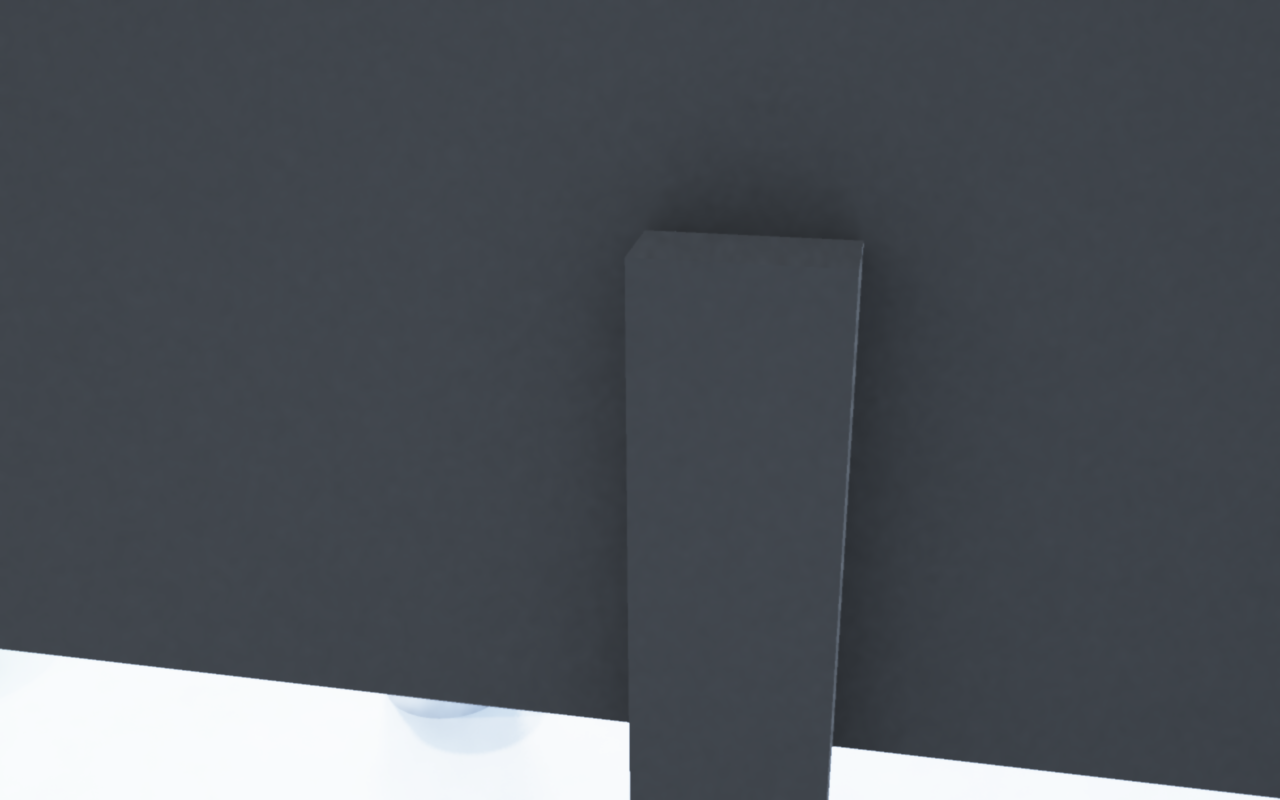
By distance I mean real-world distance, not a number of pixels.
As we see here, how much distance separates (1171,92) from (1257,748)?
0.181m

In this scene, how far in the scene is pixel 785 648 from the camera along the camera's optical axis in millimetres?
346

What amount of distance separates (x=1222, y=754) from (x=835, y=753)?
243 mm

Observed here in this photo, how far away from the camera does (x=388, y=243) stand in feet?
1.159

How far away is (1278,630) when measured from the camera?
0.345 m

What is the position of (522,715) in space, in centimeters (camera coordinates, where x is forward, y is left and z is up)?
(61.3, 5.4, -14.6)

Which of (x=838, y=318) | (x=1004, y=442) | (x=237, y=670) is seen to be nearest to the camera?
(x=838, y=318)

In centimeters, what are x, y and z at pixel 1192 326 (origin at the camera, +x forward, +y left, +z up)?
(32.0, -13.4, 1.8)

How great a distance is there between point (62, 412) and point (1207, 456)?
0.321 m

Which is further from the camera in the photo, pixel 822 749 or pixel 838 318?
pixel 822 749

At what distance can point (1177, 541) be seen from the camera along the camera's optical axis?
34.1 centimetres

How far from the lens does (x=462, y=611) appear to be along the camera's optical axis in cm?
39.3

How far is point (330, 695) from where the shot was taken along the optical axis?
0.628 meters

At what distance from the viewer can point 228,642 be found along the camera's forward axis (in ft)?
1.362

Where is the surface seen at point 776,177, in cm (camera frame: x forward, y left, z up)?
(32.6, -3.4, 5.5)

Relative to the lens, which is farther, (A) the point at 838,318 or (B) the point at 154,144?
(B) the point at 154,144

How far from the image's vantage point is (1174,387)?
1.071 feet

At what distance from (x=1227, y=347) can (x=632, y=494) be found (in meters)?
0.150

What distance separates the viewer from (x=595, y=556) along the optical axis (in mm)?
377

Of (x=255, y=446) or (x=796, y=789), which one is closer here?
(x=796, y=789)

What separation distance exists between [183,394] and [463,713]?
0.905 ft

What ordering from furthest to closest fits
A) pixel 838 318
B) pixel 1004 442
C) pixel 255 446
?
pixel 255 446
pixel 1004 442
pixel 838 318

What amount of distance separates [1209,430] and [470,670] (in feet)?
0.718
